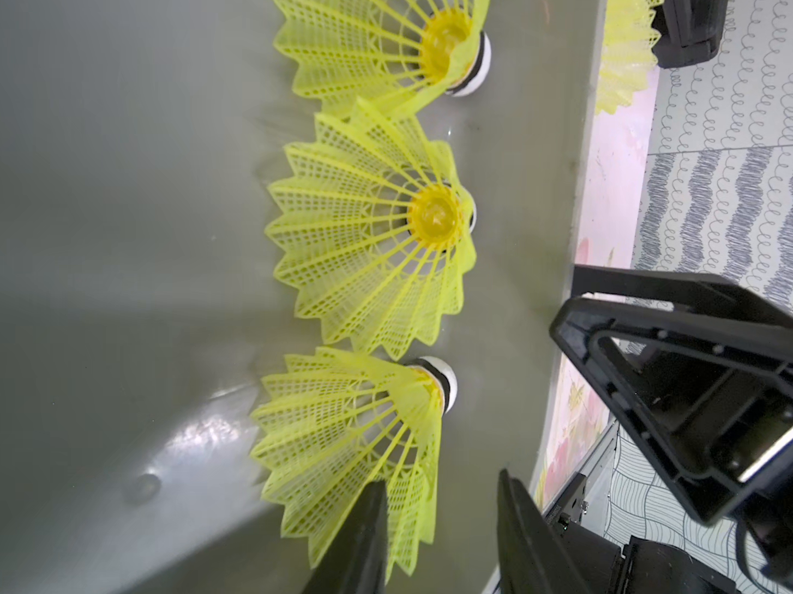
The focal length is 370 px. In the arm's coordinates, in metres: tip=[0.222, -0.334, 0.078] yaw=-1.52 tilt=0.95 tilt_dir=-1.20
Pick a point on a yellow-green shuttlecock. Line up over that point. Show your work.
Yellow-green shuttlecock: at (370, 232)
Going straight down, the gripper lands at: (311, 426)
Error right in the picture ≈ 0.025 m
Error up in the picture ≈ 0.063 m
Picture right, in the arm's axes = (cos(yaw), sin(yaw)) = (cos(-1.52), sin(-1.52)) = (0.051, -0.999)
Picture up, in the arm's axes = (-sin(yaw), cos(yaw)) = (0.999, 0.051)
Move = error right × picture right + error up × picture up = 0.025 × (0.051, -0.999) + 0.063 × (0.999, 0.051) = (0.064, -0.022) m
New position = tip + move = (0.222, -0.334) + (0.064, -0.022) = (0.286, -0.356) m
Distance to move = √(0.064² + (-0.022)²) = 0.068 m
Already lined up (within 0.02 m)? 0.068 ≥ 0.02, so no
